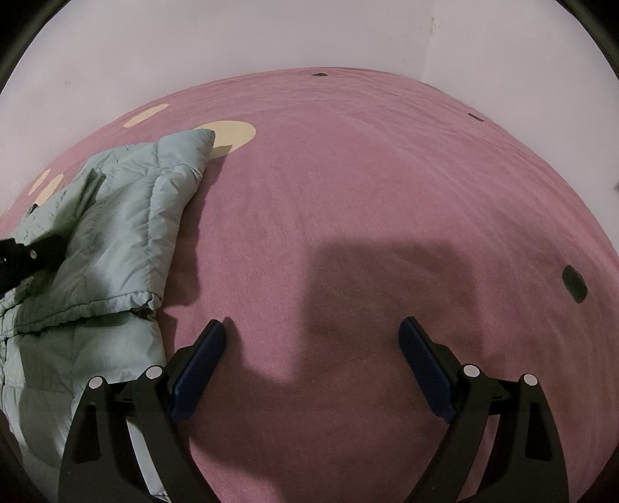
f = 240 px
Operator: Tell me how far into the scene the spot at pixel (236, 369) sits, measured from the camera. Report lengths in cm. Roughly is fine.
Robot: 9 centimeters
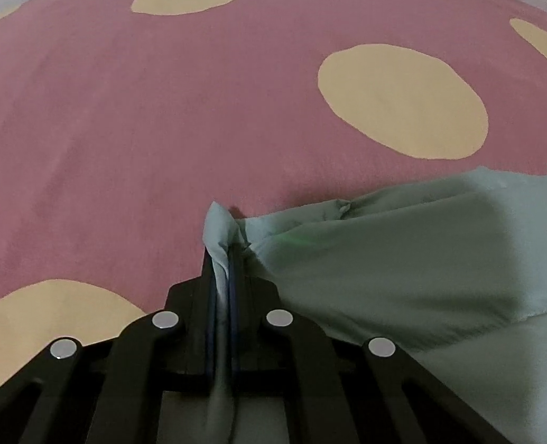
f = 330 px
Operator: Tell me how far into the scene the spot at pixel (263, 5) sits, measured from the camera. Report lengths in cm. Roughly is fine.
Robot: 21 centimeters
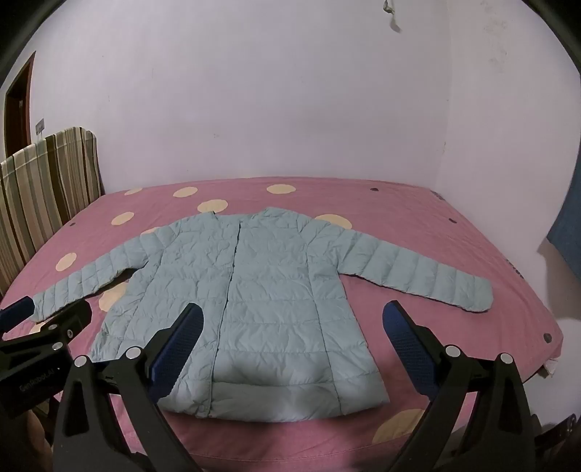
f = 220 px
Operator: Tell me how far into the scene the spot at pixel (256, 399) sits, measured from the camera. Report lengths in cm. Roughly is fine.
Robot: 21 centimeters
